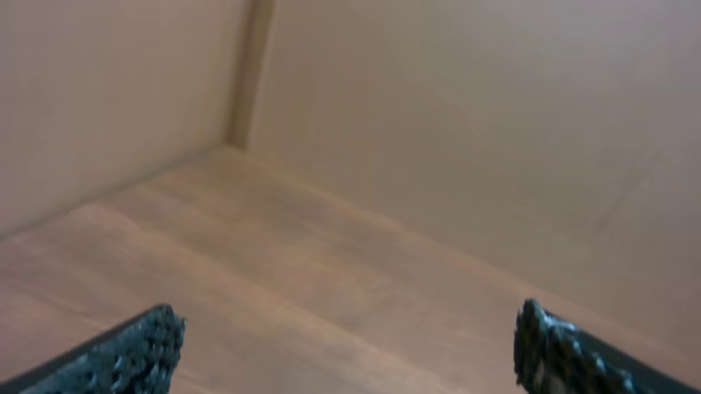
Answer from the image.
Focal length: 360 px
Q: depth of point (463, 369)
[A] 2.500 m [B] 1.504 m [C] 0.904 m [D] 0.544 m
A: [D] 0.544 m
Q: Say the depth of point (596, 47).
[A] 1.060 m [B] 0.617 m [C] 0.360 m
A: [B] 0.617 m
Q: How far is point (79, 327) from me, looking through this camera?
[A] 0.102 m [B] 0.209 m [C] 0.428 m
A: [C] 0.428 m
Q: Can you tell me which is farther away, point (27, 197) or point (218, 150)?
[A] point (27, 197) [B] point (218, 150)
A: [B] point (218, 150)
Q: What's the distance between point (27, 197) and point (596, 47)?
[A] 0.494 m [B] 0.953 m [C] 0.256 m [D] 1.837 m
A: [B] 0.953 m
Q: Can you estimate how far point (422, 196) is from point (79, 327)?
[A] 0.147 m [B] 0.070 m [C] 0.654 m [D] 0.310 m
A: [C] 0.654 m
